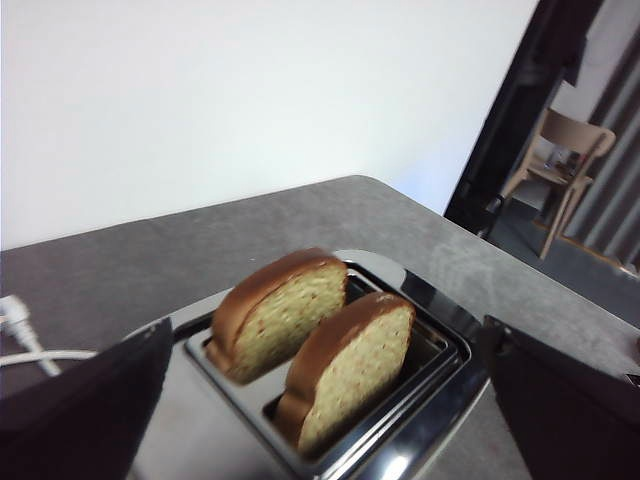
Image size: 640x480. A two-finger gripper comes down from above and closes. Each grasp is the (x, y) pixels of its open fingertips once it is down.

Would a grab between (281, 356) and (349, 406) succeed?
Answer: Yes

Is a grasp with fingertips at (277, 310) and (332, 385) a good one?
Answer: No

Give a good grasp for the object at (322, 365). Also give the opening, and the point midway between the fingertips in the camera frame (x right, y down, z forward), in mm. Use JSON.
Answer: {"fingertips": [[301, 324], [404, 378]], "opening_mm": 66, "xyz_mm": [13, 63, 258]}

